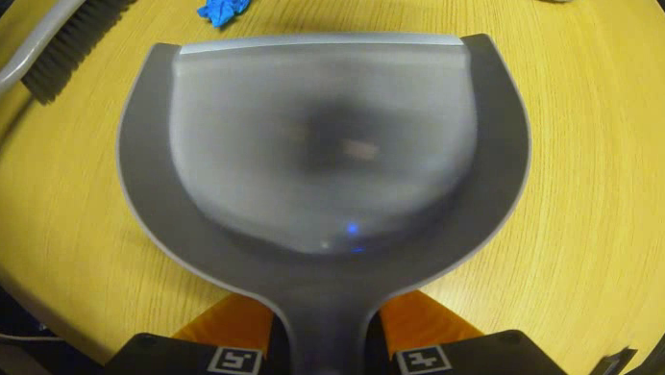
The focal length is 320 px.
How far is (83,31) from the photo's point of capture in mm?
167

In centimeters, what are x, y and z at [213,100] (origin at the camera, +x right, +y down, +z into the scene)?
(-7.1, -5.7, 16.5)

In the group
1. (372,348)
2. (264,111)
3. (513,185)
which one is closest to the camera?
(372,348)

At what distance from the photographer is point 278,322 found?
0.103 m

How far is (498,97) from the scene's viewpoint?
143mm

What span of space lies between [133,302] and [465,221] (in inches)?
8.15

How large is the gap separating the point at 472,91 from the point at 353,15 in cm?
10.5

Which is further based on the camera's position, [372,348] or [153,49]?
[153,49]

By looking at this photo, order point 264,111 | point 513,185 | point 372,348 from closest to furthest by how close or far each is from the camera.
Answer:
1. point 372,348
2. point 513,185
3. point 264,111

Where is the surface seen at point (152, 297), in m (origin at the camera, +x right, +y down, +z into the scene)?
(-0.112, 0.086, 0.161)

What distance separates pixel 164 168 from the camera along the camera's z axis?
151 mm

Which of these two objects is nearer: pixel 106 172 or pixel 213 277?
pixel 213 277

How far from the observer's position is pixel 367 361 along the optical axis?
0.279 ft

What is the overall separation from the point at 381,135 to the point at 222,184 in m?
0.094

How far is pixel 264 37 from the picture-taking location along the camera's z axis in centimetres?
15.7

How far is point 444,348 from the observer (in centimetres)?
7.7

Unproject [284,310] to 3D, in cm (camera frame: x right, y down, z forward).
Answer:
(-1.7, 5.4, 10.9)

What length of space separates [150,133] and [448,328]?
17.6 centimetres

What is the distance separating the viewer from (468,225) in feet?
0.433

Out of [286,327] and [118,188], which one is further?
[118,188]

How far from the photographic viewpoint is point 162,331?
158mm

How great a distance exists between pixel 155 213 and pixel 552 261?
0.230 m
